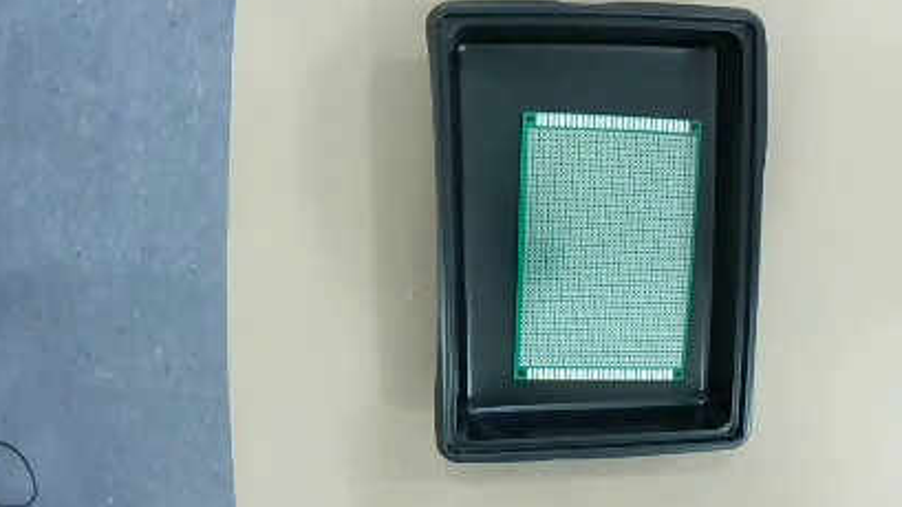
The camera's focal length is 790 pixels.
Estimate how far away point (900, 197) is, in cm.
35.0
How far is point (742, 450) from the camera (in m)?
0.38
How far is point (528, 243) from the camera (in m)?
0.35
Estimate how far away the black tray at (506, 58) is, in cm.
33.2
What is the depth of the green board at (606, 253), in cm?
35.6
